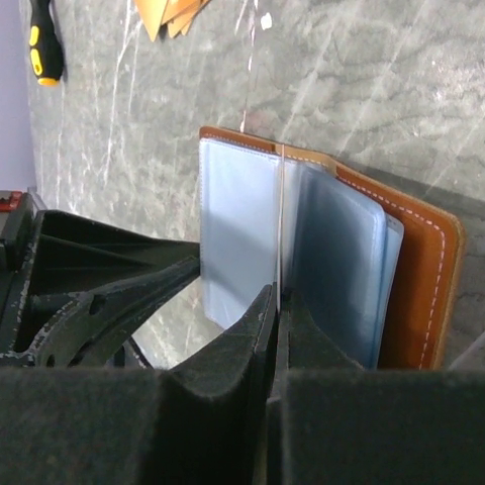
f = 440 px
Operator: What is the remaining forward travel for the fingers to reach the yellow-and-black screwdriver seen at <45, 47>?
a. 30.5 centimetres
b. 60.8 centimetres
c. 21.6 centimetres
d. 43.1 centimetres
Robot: a.
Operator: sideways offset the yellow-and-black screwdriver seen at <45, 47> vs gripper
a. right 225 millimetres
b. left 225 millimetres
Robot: b.
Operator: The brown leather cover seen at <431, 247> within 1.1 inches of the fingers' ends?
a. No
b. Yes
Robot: a.
